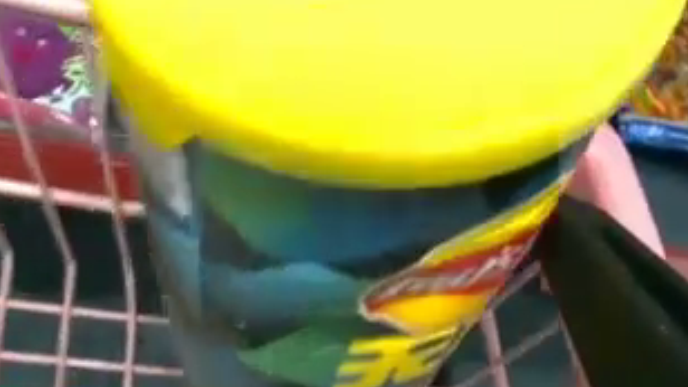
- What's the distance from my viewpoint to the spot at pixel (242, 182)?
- 8.1 cm.
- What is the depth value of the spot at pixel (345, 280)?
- 9.3 cm.
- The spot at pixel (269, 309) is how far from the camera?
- 10.1 cm.
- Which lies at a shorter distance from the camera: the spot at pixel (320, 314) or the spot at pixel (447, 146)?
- The spot at pixel (447, 146).
